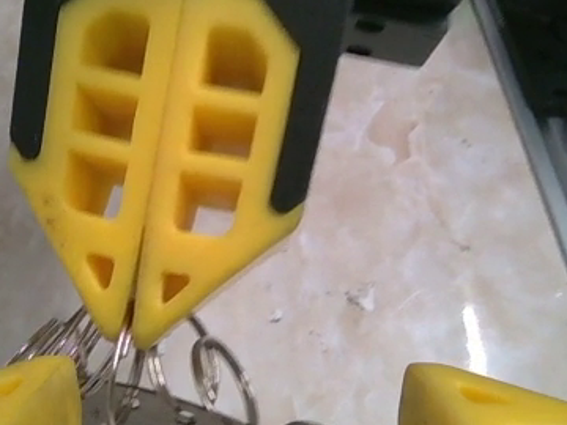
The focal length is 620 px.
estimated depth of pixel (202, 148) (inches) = 4.2
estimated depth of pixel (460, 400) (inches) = 3.2
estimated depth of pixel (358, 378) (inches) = 10.9
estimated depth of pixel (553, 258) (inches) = 12.5
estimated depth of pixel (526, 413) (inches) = 3.1
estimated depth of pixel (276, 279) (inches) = 11.9
